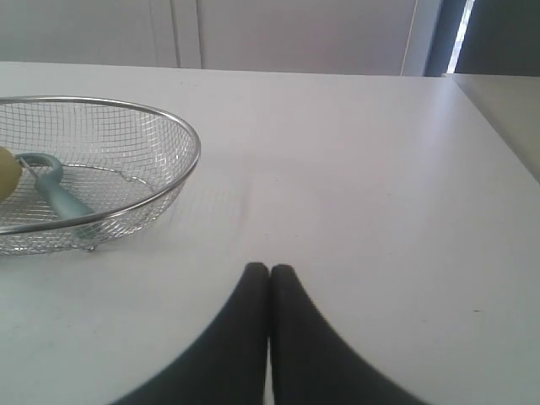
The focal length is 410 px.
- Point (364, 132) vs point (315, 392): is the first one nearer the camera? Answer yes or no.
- No
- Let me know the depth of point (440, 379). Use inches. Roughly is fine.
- 10 inches
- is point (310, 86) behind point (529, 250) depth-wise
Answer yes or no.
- Yes
